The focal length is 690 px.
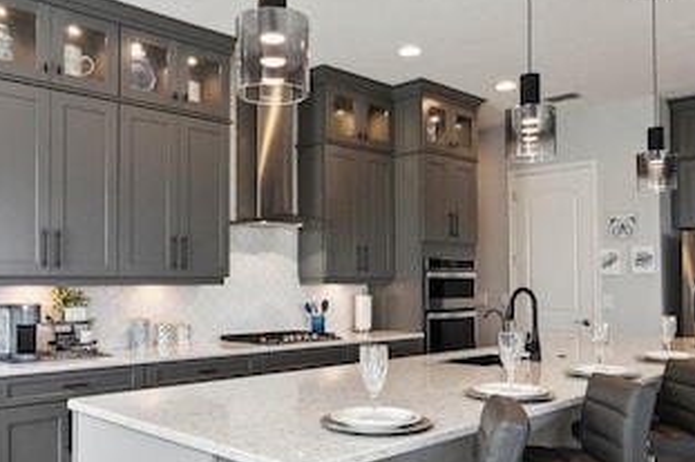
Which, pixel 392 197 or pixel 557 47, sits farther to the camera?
pixel 392 197

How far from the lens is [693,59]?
5385 millimetres

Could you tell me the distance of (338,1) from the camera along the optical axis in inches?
167

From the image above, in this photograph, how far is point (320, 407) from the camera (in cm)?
208

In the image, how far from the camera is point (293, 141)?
17.7 feet

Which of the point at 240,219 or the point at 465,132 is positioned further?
the point at 465,132

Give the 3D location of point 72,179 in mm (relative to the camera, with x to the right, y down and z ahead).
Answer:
(-1557, -282, 3867)

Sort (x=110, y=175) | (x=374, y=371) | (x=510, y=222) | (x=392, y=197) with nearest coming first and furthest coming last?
(x=374, y=371), (x=110, y=175), (x=392, y=197), (x=510, y=222)

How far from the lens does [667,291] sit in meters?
6.24

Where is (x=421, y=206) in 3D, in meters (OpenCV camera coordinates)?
(0.60, -0.18, 5.86)

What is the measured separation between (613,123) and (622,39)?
69.7 inches

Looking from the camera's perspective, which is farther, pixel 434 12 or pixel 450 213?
pixel 450 213

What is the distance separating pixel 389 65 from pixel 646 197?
2579 mm

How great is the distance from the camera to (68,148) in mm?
3862

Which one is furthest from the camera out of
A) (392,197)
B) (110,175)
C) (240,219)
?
(392,197)

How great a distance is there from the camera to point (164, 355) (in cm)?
383

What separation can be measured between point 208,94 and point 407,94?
196 centimetres

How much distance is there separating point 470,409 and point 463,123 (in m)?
4.63

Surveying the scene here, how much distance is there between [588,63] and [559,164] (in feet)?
5.15

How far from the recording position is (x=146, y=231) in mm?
4212

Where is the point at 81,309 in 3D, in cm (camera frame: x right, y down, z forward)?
(-157, 46, 394)

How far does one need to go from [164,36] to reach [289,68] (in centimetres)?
259

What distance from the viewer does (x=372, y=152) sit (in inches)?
232
